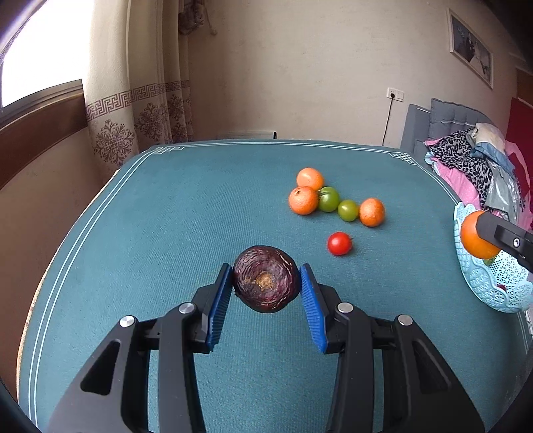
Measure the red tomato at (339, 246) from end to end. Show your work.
True size ≈ 2.8 cm
Endpoints: (337, 231), (341, 256)
Apparent size = √((341 − 337)² + (256 − 231)²) = 25 px
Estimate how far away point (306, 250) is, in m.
0.23
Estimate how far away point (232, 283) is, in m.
0.11
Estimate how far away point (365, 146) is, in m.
0.51
